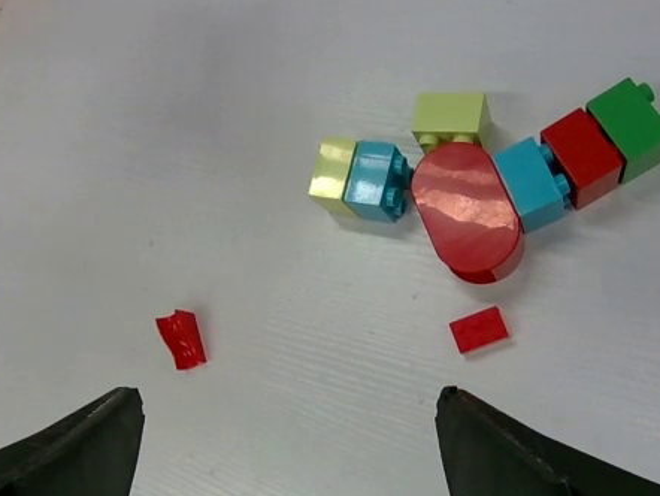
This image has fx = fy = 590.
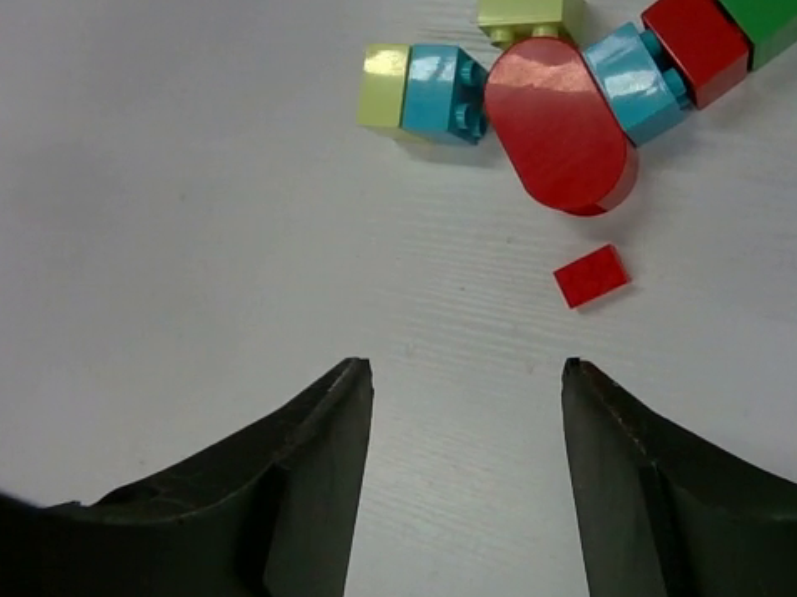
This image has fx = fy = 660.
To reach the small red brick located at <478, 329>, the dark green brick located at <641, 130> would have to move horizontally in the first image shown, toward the left.
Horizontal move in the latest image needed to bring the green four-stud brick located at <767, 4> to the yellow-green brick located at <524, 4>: left.
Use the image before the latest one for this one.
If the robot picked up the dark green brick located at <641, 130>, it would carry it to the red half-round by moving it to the left in the frame.
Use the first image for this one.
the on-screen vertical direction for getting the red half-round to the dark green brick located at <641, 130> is up
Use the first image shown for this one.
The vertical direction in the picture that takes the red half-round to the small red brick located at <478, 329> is down.
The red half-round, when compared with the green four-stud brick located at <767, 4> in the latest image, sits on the left.
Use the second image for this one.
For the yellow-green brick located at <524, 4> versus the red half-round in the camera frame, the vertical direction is up.
